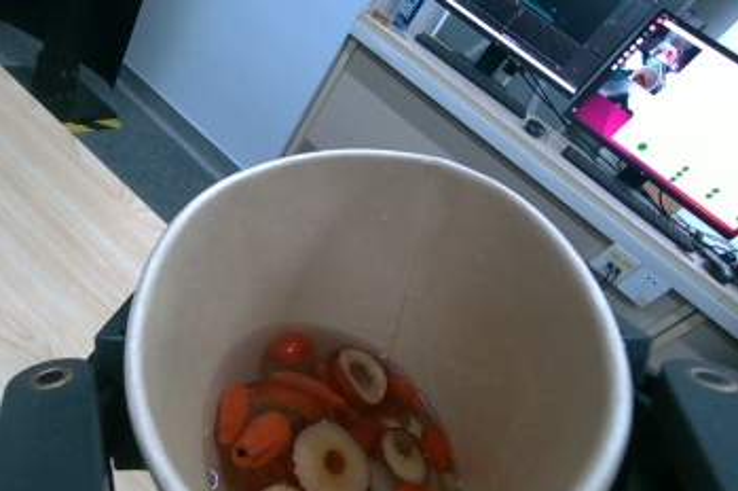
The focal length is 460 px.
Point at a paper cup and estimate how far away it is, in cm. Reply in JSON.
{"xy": [381, 318], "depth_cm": 12.7}
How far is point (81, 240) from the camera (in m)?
0.42
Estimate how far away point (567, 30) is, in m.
1.44
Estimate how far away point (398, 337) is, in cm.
12.7
